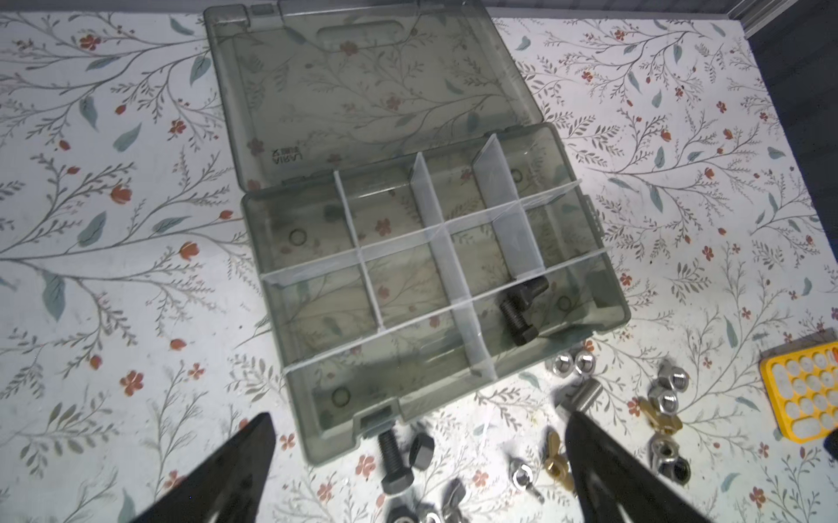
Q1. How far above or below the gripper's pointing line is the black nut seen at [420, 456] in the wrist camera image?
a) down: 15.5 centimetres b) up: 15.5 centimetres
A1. a

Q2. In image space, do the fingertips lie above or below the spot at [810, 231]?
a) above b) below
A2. b

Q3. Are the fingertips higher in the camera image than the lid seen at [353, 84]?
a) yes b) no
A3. b

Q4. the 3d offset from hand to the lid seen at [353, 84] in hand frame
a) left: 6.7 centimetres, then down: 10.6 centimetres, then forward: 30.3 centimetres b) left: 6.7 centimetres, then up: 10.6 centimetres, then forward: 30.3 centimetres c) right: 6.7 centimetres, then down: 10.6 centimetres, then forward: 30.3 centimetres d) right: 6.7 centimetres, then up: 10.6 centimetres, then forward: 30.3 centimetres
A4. b

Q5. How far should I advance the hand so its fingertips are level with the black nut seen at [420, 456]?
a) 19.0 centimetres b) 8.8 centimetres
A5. b

